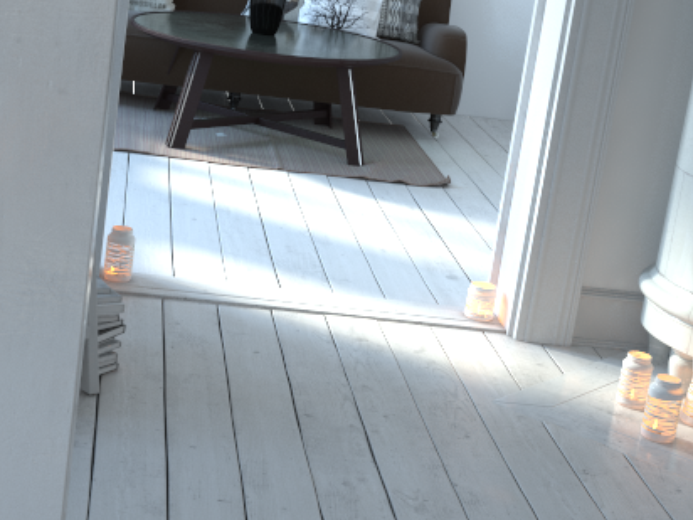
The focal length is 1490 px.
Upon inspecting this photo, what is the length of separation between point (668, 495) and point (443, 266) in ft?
6.04

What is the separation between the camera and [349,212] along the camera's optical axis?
5.98 meters

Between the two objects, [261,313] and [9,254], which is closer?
[9,254]

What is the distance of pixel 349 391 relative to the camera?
13.3 ft

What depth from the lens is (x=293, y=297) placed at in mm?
4738

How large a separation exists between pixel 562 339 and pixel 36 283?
3540 mm

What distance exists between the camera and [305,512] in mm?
3285

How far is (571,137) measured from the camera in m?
4.53

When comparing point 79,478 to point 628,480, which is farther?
point 628,480

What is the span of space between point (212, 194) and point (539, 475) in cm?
260

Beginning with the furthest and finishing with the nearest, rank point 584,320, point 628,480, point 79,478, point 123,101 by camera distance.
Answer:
point 123,101 > point 584,320 > point 628,480 > point 79,478

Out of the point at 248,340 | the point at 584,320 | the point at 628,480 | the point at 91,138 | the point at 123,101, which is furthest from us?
the point at 123,101

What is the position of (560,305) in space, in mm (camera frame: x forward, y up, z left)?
(4676, -137, -654)

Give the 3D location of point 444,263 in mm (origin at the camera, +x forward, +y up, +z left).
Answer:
(5450, -10, -351)

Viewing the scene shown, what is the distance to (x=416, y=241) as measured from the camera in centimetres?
570

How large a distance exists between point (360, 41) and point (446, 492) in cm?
412

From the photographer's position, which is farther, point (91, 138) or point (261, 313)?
point (261, 313)

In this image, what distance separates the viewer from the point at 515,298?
4697 mm

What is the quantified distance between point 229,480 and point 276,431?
339 millimetres

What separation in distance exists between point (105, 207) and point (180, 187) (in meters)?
1.62

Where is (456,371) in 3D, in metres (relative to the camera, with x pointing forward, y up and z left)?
(4.34, -0.32, -0.31)

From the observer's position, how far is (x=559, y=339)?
4711 mm

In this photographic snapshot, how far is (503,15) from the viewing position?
8.50 m
